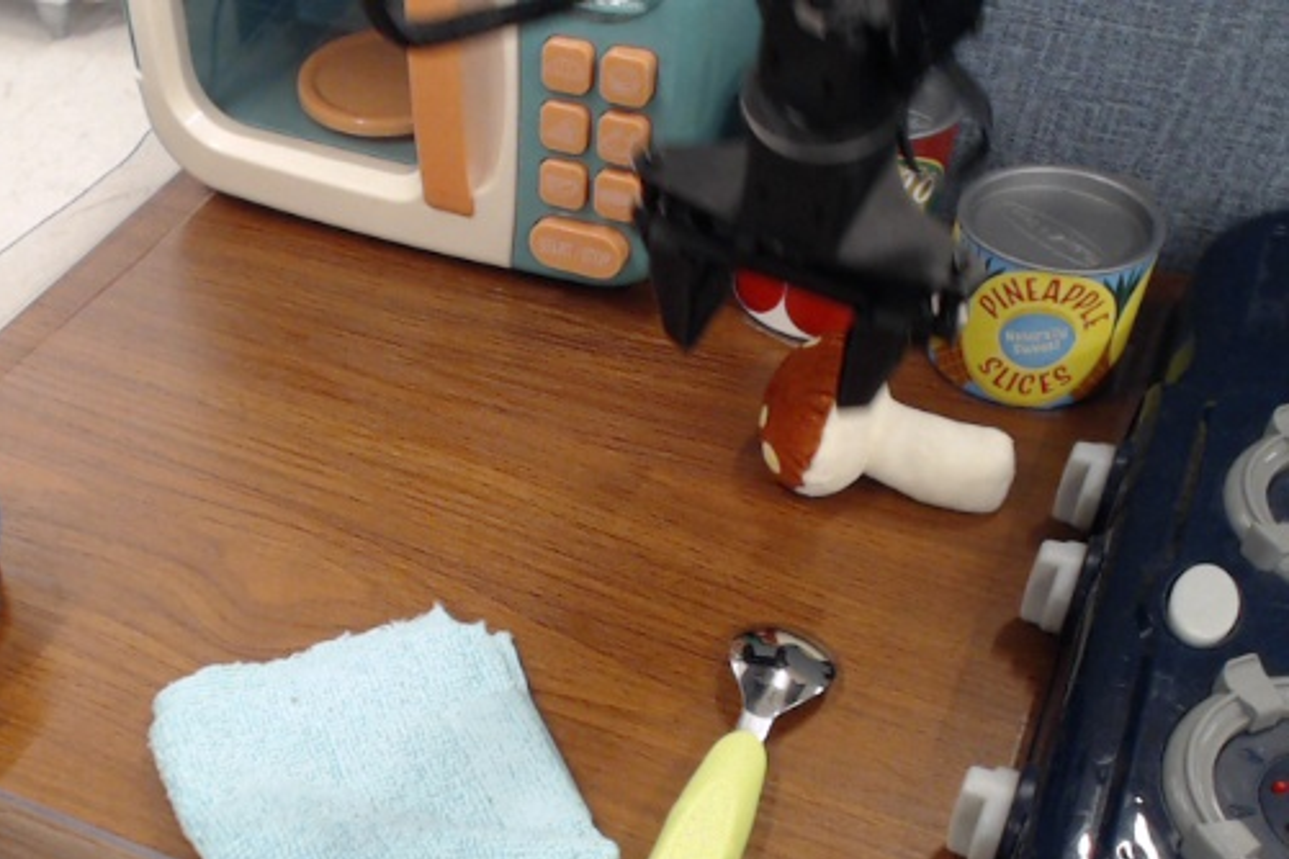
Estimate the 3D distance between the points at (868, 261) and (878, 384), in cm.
4.5
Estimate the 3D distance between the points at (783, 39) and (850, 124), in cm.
2.6
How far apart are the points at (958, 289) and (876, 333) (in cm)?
2.7
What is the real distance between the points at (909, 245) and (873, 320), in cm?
2.3
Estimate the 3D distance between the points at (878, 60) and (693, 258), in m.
0.092
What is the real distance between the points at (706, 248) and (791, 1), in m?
0.103
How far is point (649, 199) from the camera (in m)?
0.458
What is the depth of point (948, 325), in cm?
43.3
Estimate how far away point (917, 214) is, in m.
0.428
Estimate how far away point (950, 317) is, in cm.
43.4
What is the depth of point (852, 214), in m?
0.418
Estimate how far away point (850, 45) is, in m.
0.358
